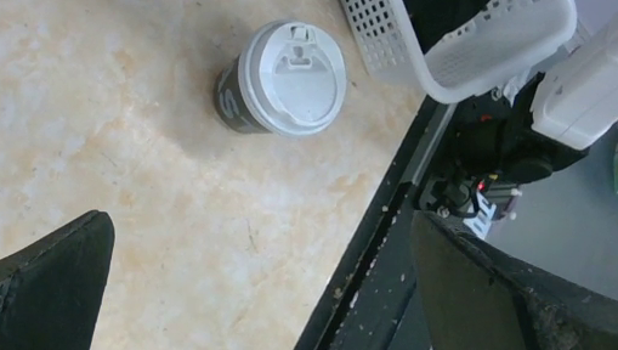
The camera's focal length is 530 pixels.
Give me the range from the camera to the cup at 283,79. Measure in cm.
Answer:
That's 38.2 centimetres.
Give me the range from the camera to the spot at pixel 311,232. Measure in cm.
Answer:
That's 51.0 centimetres.
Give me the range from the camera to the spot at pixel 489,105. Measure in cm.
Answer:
That's 64.3 centimetres.
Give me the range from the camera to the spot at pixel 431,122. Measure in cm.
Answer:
That's 61.4 centimetres.
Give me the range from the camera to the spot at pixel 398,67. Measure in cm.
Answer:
That's 49.7 centimetres.
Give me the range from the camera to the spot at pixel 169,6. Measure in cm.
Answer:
That's 44.1 centimetres.
